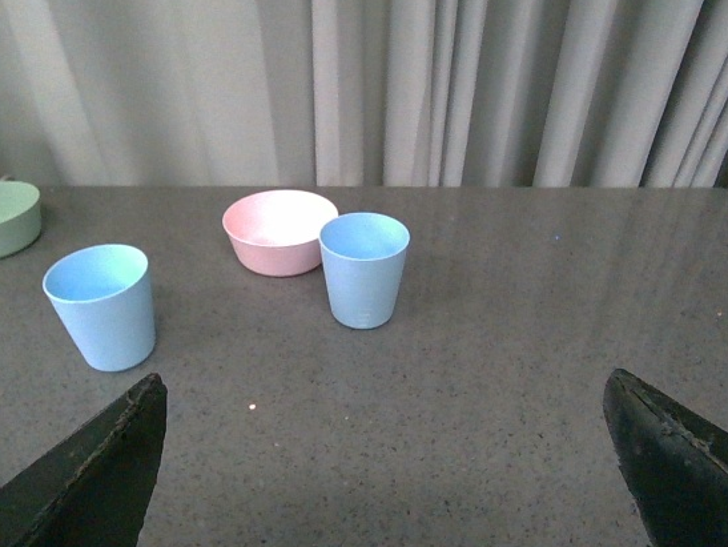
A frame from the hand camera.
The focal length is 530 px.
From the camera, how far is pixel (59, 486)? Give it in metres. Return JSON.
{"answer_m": 0.07}
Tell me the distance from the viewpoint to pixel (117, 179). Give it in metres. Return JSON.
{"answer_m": 0.71}
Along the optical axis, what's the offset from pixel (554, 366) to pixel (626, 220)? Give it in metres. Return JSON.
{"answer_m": 0.22}
